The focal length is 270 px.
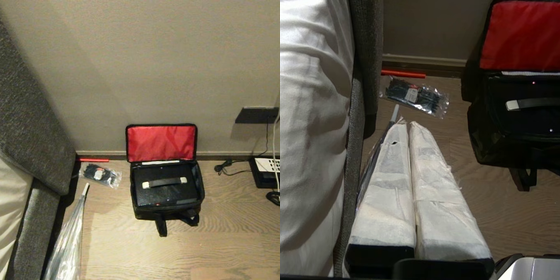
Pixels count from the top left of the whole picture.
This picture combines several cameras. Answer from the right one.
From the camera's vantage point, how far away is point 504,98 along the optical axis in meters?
0.769

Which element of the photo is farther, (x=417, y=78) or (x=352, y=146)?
(x=417, y=78)

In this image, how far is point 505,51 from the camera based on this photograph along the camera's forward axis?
2.543 feet

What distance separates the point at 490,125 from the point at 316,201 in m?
0.575

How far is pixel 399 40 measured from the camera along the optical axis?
2.706ft

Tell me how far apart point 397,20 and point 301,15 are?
1.790 ft

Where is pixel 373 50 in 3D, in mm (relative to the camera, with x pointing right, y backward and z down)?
(-91, -510, -172)

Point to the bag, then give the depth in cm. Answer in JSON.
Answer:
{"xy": [531, 144], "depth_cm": 72.8}

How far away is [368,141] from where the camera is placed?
81.7 cm

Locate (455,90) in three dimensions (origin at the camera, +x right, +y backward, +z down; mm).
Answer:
(115, -948, -169)

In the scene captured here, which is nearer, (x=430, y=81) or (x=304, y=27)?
(x=304, y=27)

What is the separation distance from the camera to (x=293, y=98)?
23.1cm

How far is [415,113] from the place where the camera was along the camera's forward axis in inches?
34.98

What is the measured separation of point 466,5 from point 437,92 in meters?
0.285

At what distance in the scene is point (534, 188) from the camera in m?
0.827

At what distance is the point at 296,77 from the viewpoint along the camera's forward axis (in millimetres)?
241

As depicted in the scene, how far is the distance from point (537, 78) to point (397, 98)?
0.416m

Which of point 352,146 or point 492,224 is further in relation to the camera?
point 492,224
